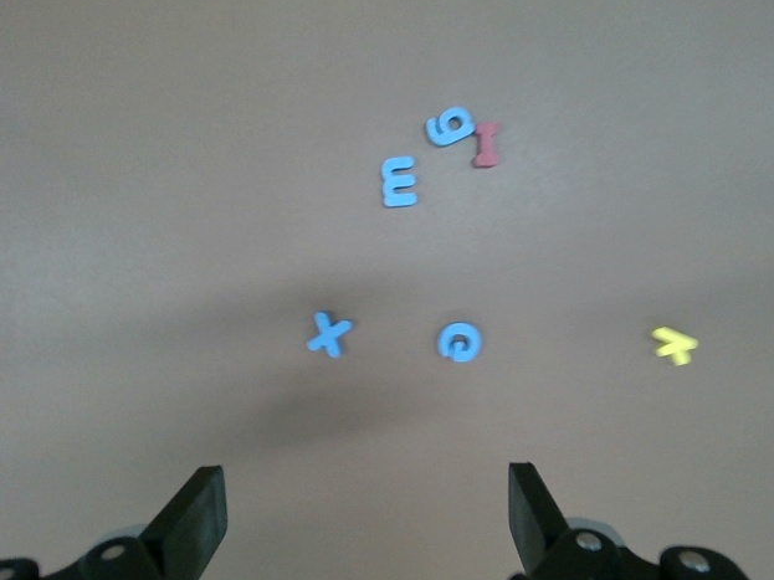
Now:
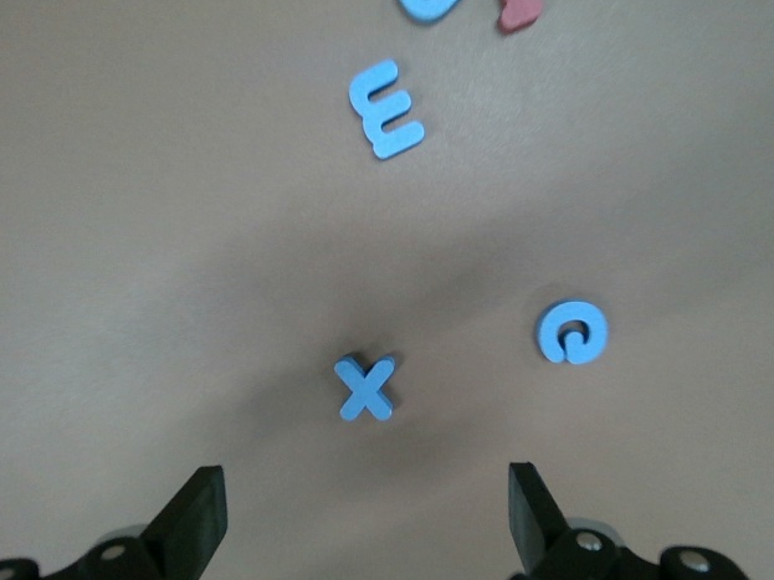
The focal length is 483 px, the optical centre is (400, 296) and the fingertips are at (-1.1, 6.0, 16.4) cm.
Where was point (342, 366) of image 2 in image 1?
[319, 316]
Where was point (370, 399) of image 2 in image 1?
[329, 342]
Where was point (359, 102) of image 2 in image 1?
[385, 172]
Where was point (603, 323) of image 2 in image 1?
[479, 341]
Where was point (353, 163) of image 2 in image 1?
[370, 202]
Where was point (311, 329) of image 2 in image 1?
[309, 288]
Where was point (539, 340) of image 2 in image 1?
[438, 341]
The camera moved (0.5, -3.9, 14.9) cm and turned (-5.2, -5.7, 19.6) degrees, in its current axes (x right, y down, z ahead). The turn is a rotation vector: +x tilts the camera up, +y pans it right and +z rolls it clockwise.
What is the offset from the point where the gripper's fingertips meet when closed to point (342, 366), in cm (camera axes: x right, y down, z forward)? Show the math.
Same point in image 1: (319, 316)
Lens distortion: small
Without the rotation = (319, 316) rotated by (5.2, 5.7, -19.6) degrees = (371, 291)
Disparity in y = 291 − 366 = -75 px
Pixels from centre = 291 − 296 = -5 px
Depth = (focal length × move down − pixels from centre × move ahead) / disparity = (483 × (-3.9) − (-5) × 14.9) / (-75) = (-1883.7 − (-74.5)) / (-75) = -1809.2 / (-75) = 24.1 cm
Right of the camera = (x − centre x) × depth / focal length = (342 − 400) × 24.1 / 483 = -2.9 cm
Down from the camera = (y − centre y) × depth / focal length = (366 − 296) × 24.1 / 483 = 3.5 cm
From the fingertips = (right, down, depth) − fingertips = (-2.9, 3.5, 24.1) − (-1.1, 6.0, 16.4) = (-1.8, -2.5, 7.7) cm
If I closed now, would that point be between the fingertips? no
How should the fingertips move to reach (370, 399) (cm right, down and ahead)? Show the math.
Same point in image 1: (329, 342)
Lens distortion: small
Without the rotation = (329, 342) rotated by (5.2, 5.7, -19.6) degrees = (389, 311)
Disparity in y = 311 − 399 = -88 px
Pixels from centre = 311 − 296 = 15 px
Depth = (focal length × move down − pixels from centre × move ahead) / disparity = (483 × (-3.9) − 15 × 14.9) / (-88) = (-1883.7 − 223.5) / (-88) = -2107.2 / (-88) = 23.9 cm
Right of the camera = (x − centre x) × depth / focal length = (370 − 400) × 23.9 / 483 = -1.5 cm
Down from the camera = (y − centre y) × depth / focal length = (399 − 296) × 23.9 / 483 = 5.1 cm
From the fingertips = (right, down, depth) − fingertips = (-1.5, 5.1, 23.9) − (-1.1, 6.0, 16.4) = (-0.4, -0.9, 7.5) cm
If I closed now, would that point be between the fingertips? no
